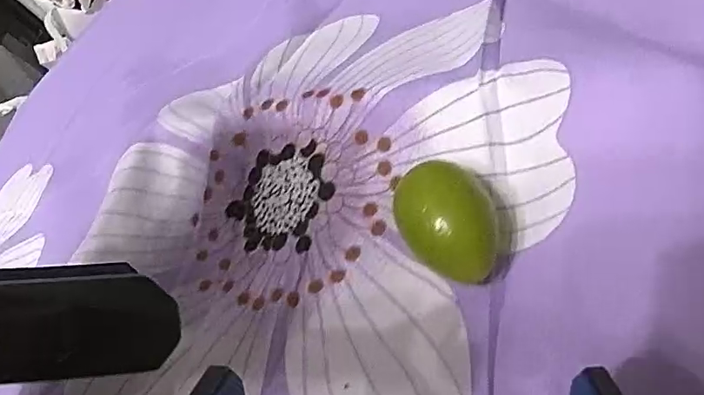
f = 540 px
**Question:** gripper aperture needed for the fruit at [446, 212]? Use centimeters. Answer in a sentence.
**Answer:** The fruit at [446, 212] measures 4 centimeters across.

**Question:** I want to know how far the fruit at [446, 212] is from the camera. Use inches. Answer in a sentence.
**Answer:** The camera is separated from the fruit at [446, 212] by 7 inches.

